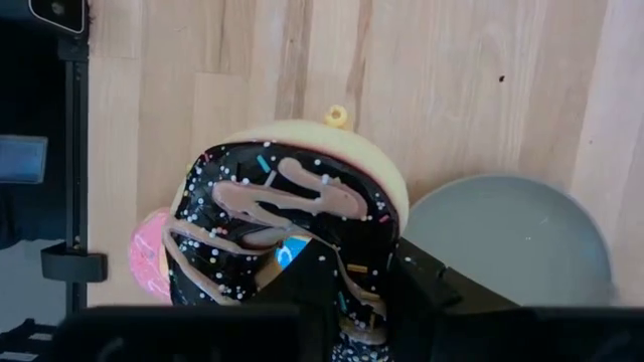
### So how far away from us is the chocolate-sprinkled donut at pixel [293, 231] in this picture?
8 centimetres

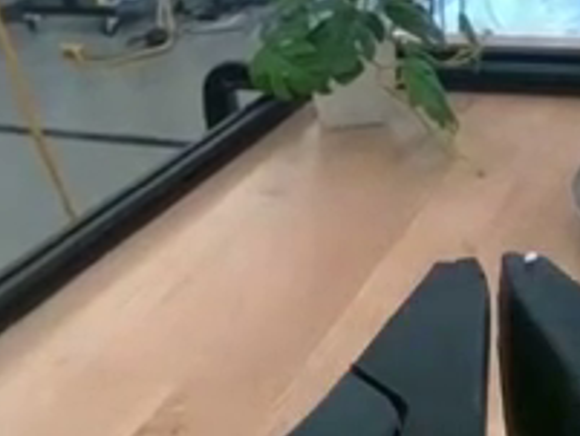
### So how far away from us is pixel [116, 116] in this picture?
296 centimetres

